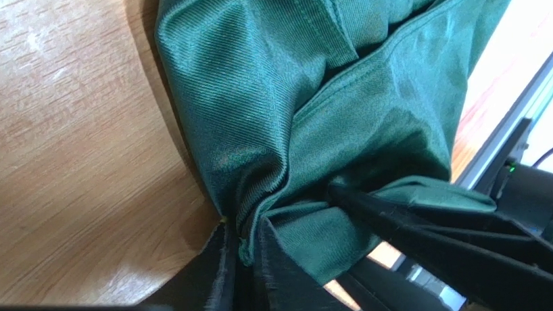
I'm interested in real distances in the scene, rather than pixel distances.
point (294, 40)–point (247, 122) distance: 0.04 metres
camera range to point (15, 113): 0.09 metres
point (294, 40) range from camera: 0.15 metres
